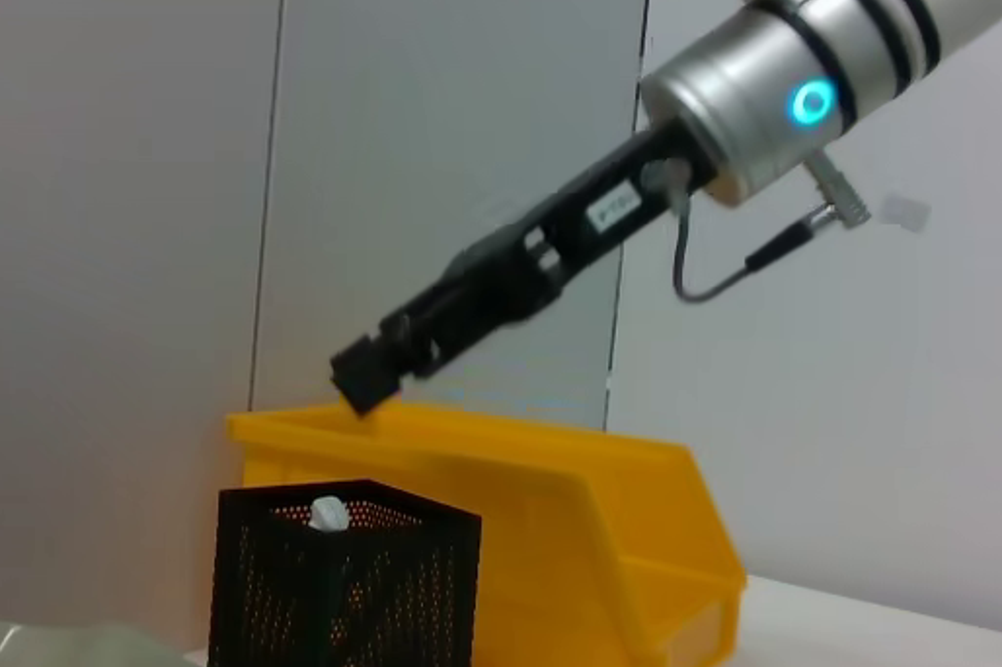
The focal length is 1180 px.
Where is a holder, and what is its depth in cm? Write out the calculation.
Location: (346, 632)
Edges: (211, 624), (470, 643)
Size in the image = √((470 - 211)² + (643 - 624)²) = 260 px
True size ≈ 9.5 cm
Depth = focal length × true size / size in the image = 1180 × 9.5 / 260 = 43.1 cm
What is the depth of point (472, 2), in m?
0.73
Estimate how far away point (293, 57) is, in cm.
60.4
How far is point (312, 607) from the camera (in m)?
0.40
